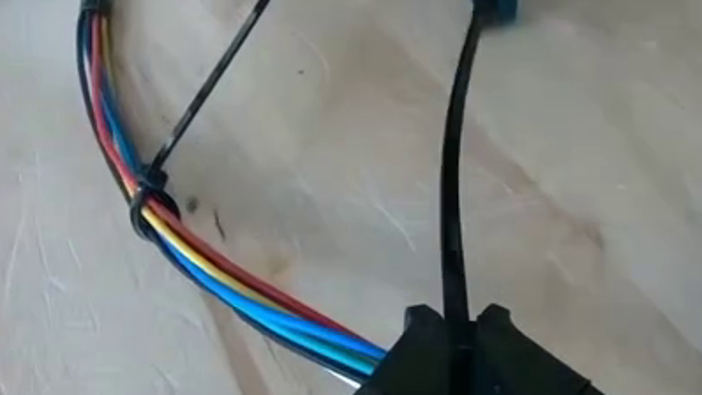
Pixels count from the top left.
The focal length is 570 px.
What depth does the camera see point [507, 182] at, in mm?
155
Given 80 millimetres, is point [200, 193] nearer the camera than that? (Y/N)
N
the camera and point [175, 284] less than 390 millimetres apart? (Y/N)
Y
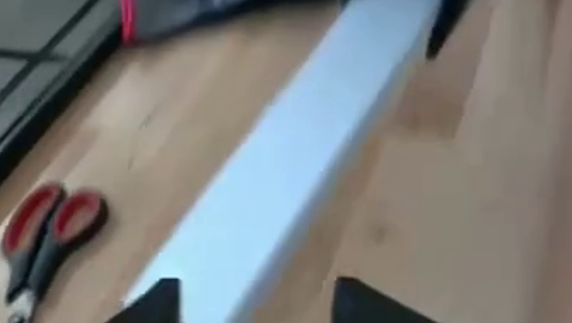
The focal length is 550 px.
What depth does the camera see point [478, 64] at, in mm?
434
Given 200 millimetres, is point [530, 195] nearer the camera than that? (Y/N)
N
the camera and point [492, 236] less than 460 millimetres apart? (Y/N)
Y
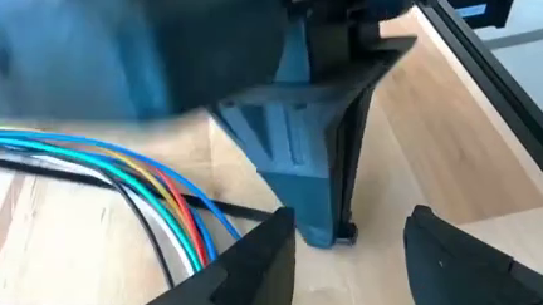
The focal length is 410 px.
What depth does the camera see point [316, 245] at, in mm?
156
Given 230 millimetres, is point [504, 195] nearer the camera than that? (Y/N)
Y
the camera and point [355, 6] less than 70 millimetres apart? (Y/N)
N
